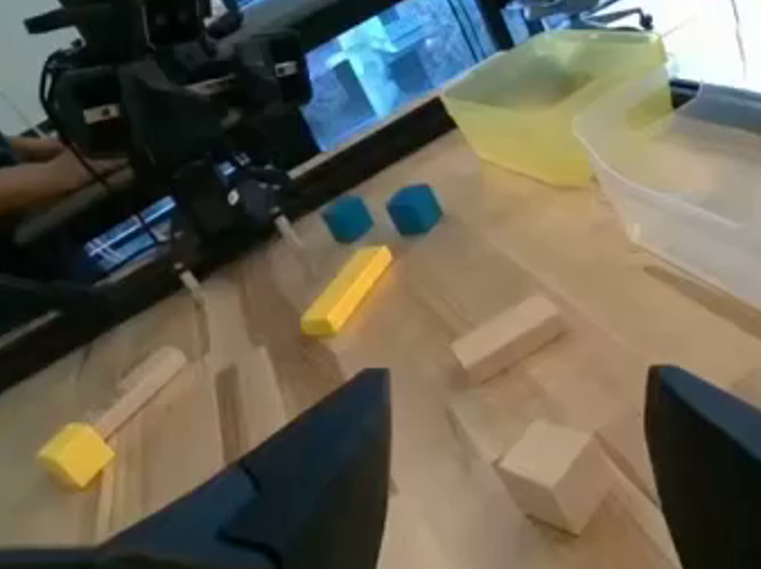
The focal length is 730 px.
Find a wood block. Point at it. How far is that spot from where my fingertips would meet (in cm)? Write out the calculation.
Where the fingertips would meet: pixel (527, 394), depth ≈ 10.9 cm
Wood block: pixel (522, 328), depth ≈ 40.6 cm
Ahead = object depth - fingertip depth = 40.6 - 10.9 = 29.7 cm
Right of the fingertips ≈ 2.6 cm
Down from the fingertips ≈ 1.4 cm
Total distance = sqrt(ahead^2 + right^2 + down^2) = sqrt(29.7^2 + 2.6^2 + 1.4^2) = 29.8 cm
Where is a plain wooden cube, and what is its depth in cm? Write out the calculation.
Position in the image: (552, 464)
Edges: (520, 441), (595, 509)
Span in the image = sqrt((595 - 520)^2 + (509 - 441)^2) = 101 px
True span ≈ 4.0 cm
Distance from the camera = focal length * true span / span in the image = 730 * 4.0 / 101 = 28.9 cm
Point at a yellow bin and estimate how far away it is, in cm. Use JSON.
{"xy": [522, 143], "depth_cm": 57.2}
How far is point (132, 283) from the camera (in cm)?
73.7
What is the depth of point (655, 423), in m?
0.10
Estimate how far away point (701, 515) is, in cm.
8.7
